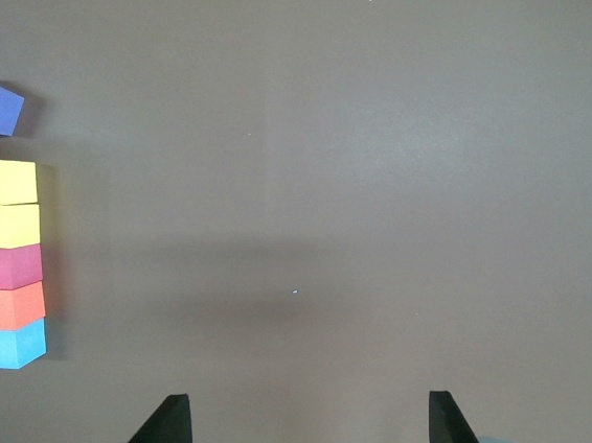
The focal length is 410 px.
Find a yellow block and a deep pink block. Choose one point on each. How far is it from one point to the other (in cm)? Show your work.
Yellow block: pixel (17, 175), depth ≈ 57.2 cm
Deep pink block: pixel (19, 261), depth ≈ 58.4 cm
Offset in the image plane ≈ 12.4 cm
Depth offset = 58.4 − 57.2 = 1.2 cm
Distance = √(offset in the image plane² + depth offset²) = √(12.4² + 1.2²) = 12.5 cm
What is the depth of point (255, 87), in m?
0.585
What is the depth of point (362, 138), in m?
0.597
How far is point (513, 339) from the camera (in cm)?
64.8
